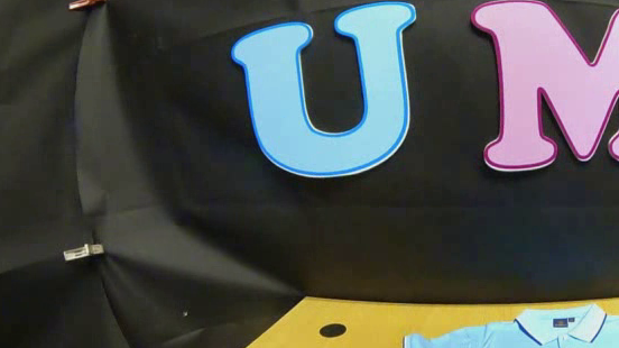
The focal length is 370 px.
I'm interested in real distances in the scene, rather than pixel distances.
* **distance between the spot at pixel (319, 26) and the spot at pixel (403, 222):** 405 mm
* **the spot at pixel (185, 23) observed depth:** 690 mm
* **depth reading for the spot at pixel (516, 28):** 433 mm
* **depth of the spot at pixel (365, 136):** 564 mm
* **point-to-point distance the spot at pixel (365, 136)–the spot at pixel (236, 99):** 267 mm
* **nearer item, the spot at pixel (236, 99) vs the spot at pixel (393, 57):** The spot at pixel (393, 57)
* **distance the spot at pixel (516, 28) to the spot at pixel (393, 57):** 198 mm
